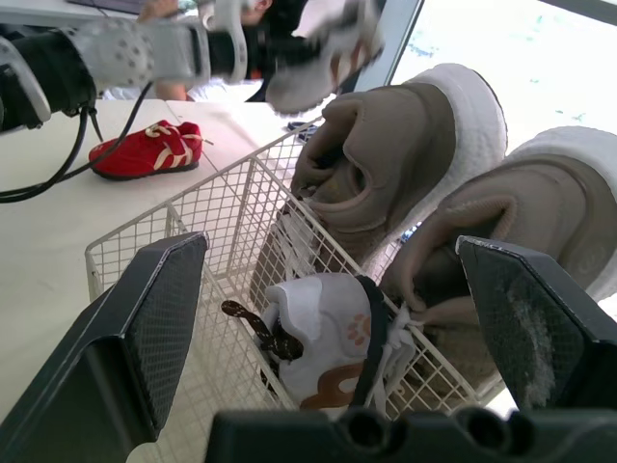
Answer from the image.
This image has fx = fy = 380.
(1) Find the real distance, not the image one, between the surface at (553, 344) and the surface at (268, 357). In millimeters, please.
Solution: 195 mm.
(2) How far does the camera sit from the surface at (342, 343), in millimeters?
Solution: 205 mm.
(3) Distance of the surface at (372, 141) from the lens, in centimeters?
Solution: 21.4 cm.
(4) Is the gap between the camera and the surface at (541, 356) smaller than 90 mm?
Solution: Yes.
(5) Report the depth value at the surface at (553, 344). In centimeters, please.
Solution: 6.5 cm.
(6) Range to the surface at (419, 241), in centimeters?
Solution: 20.8 cm.
